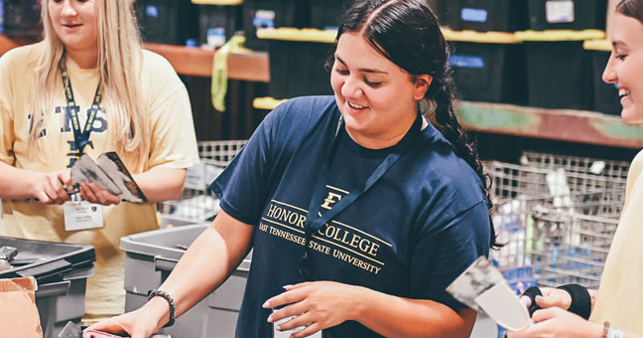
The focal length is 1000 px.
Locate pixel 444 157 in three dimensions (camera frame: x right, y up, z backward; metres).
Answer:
(0.23, 0.02, -1.83)

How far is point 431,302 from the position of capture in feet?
5.77

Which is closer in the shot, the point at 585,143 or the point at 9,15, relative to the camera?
the point at 585,143

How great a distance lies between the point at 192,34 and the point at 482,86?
207cm

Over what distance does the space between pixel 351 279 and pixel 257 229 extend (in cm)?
24

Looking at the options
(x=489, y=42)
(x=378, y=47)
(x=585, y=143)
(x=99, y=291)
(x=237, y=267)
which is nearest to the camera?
(x=378, y=47)

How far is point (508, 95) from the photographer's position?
411 centimetres

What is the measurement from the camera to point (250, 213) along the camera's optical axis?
1.96 meters

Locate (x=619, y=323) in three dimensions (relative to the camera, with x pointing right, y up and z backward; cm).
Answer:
(48, -25, -159)

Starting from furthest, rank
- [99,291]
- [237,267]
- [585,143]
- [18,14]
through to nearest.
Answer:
[18,14]
[585,143]
[99,291]
[237,267]

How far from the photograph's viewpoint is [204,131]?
279 inches

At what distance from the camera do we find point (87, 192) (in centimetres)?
246

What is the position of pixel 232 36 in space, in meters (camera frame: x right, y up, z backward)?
(-0.46, 0.69, -5.26)

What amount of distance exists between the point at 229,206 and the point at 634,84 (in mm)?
816

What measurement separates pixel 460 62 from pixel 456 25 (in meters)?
0.15

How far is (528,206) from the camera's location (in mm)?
3296

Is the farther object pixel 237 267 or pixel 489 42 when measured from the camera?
pixel 489 42

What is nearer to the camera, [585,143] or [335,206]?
[335,206]

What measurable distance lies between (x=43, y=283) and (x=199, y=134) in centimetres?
491

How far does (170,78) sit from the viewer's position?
277 centimetres

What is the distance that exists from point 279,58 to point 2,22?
109 inches

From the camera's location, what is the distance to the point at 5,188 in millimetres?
2563

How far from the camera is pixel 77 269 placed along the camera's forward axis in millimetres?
2281
